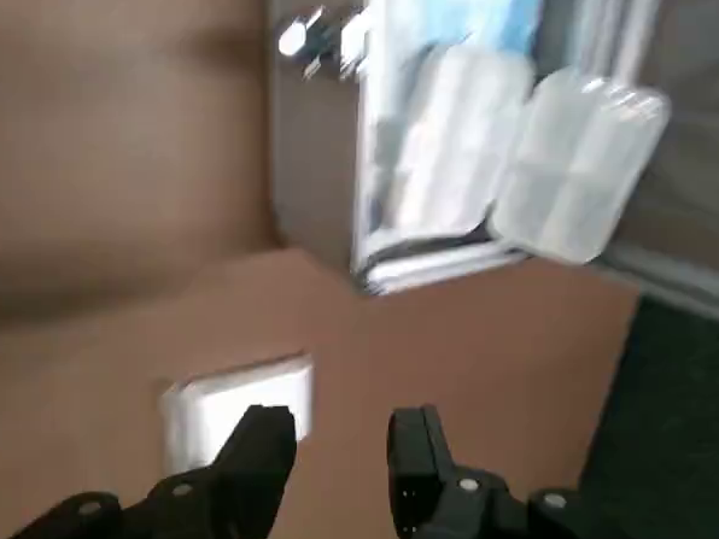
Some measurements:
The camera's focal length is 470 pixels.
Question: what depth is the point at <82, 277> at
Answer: Approx. 281 mm.

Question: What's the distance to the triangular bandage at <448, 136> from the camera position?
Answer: Approx. 282 mm.

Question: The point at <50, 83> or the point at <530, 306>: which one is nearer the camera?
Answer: The point at <50, 83>.

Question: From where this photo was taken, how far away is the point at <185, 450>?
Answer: Approx. 354 mm.

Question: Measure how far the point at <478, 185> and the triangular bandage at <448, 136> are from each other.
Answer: Approx. 46 mm.

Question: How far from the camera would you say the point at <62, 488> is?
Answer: Approx. 321 mm.

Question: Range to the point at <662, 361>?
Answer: Approx. 738 mm.

